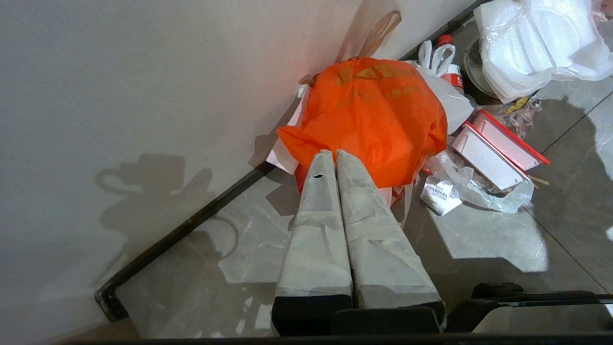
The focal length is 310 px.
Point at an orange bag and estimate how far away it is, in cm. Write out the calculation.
Location: (373, 111)
Edges: (318, 77), (415, 173)
Size in pixels = √((415 − 318)² + (173 − 77)²) = 136 px
Actual size ≈ 19.4 cm
Depth = focal length × actual size ÷ size in pixels = 310 × 19.4 ÷ 136 = 44.2 cm
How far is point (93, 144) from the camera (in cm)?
30.8
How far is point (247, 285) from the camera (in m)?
0.66
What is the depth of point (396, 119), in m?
0.41
